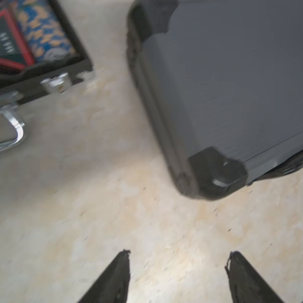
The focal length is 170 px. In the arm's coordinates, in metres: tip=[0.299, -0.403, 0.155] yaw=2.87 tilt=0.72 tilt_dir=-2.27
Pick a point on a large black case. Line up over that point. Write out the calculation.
Large black case: pixel (254, 79)
Spot straight below the gripper: (136, 215)
Gap right in the image ≈ 0.107 m
Gap up in the image ≈ 0.141 m
Image right, in the arm's axes = (cos(yaw), sin(yaw)) = (cos(2.87), sin(2.87)) = (-0.963, 0.268)
Image up, in the arm's axes = (-sin(yaw), cos(yaw)) = (-0.268, -0.963)
Move = gap right · image right + gap up · image up = 0.107 · (-0.963, 0.268) + 0.141 · (-0.268, -0.963) = (-0.141, -0.107) m
New position = tip + move = (0.299, -0.403) + (-0.141, -0.107) = (0.158, -0.510) m
Distance to move = √((-0.141)² + (-0.107)²) = 0.177 m
Lined up already (within 0.02 m)? 0.177 ≥ 0.02, so no
